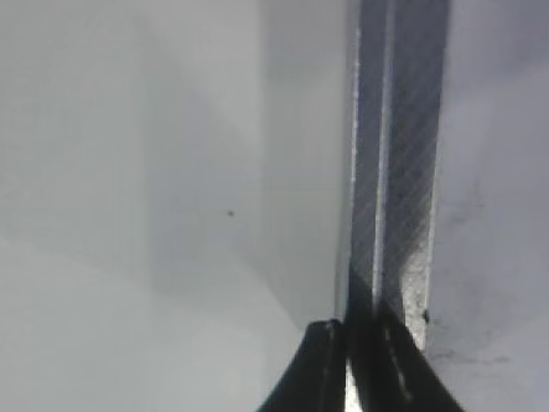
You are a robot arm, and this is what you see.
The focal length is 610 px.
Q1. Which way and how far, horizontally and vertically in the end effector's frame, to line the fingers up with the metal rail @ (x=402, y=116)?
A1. 0.7 cm right and 5.2 cm up

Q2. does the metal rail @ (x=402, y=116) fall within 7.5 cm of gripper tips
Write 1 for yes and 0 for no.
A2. 1

